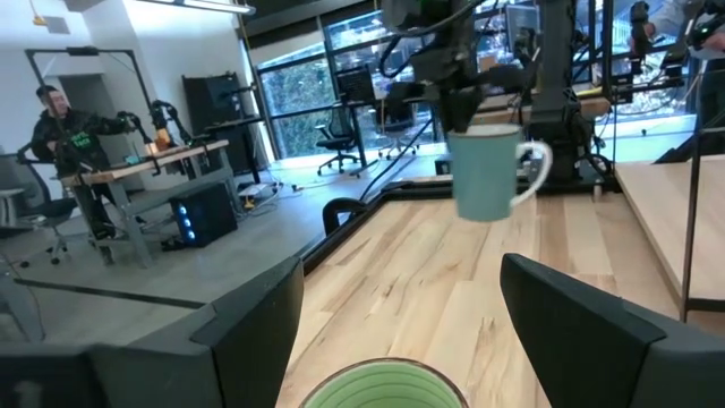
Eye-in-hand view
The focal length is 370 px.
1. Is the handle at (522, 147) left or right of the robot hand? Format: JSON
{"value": "right"}
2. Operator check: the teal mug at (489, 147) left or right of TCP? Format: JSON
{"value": "right"}
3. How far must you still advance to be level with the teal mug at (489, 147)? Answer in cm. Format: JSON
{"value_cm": 36.4}
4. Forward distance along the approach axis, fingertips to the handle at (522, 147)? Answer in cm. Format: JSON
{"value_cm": 38.1}
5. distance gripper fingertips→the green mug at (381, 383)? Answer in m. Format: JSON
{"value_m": 0.124}
